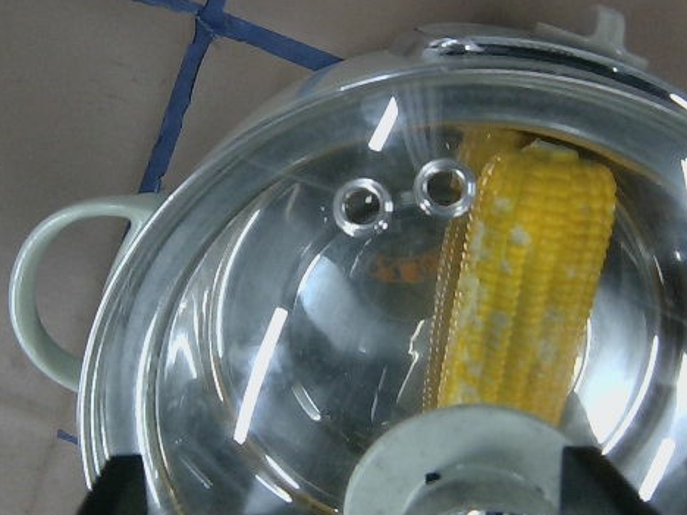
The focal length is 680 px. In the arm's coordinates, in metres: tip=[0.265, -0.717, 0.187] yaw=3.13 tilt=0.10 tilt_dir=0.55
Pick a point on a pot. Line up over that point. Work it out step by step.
Pot: at (257, 348)
Spot straight below the gripper: (353, 293)
Error right in the picture ≈ -0.043 m
Error up in the picture ≈ -0.022 m
Picture right, in the arm's axes = (cos(yaw), sin(yaw)) = (cos(3.13), sin(3.13)) = (-1.000, 0.012)
Picture up, in the arm's axes = (-sin(yaw), cos(yaw)) = (-0.012, -1.000)
Move = error right × picture right + error up × picture up = -0.043 × (-1.000, 0.012) + (-0.022) × (-0.012, -1.000) = (0.043, 0.021) m
New position = tip + move = (0.265, -0.717) + (0.043, 0.021) = (0.308, -0.696) m
Length of the move = √(0.043² + 0.021²) = 0.048 m
Lined up already (within 0.02 m)? 0.048 ≥ 0.02, so no
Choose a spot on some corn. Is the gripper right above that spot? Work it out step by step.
Corn: at (540, 220)
Spot straight below the gripper: (353, 293)
Error right in the picture ≈ 0.065 m
Error up in the picture ≈ 0.043 m
Picture right, in the arm's axes = (cos(yaw), sin(yaw)) = (cos(3.13), sin(3.13)) = (-1.000, 0.012)
Picture up, in the arm's axes = (-sin(yaw), cos(yaw)) = (-0.012, -1.000)
Move = error right × picture right + error up × picture up = 0.065 × (-1.000, 0.012) + 0.043 × (-0.012, -1.000) = (-0.066, -0.042) m
New position = tip + move = (0.265, -0.717) + (-0.066, -0.042) = (0.199, -0.759) m
Length of the move = √((-0.066)² + (-0.042)²) = 0.078 m
Lined up (within 0.02 m)? 0.078 ≥ 0.02, so no
